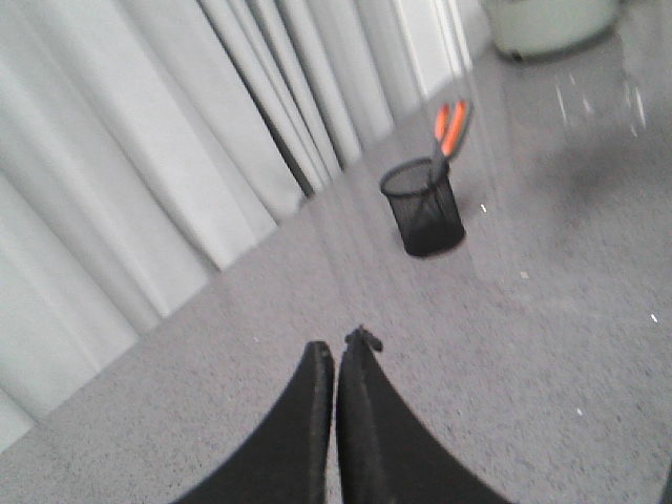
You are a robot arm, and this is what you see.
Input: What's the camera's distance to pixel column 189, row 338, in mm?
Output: 683 millimeters
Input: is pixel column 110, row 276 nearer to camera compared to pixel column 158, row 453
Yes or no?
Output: no
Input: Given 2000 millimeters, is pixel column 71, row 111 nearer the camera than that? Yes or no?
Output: yes
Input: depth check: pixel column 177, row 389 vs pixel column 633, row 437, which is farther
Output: pixel column 177, row 389
